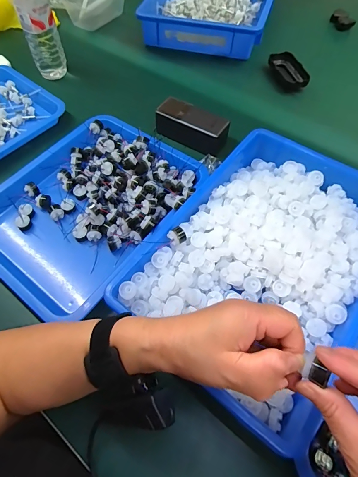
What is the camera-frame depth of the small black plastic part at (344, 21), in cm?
76.7
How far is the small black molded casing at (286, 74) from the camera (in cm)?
65.9
